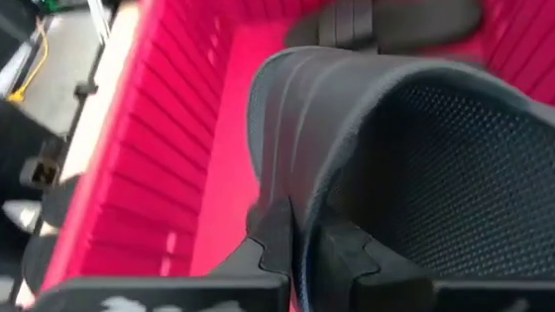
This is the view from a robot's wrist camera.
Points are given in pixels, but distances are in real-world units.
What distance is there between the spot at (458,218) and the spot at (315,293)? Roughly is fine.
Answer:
3 inches.
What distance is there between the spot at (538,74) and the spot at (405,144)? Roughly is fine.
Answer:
10 inches.
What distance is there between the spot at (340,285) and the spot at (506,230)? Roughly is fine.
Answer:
3 inches.
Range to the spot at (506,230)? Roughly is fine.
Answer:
5 inches.
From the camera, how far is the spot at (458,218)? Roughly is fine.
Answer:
5 inches.
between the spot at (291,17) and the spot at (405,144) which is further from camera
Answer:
The spot at (291,17).
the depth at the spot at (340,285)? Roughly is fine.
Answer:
3 inches.
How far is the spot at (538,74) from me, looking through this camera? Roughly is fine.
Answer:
12 inches.
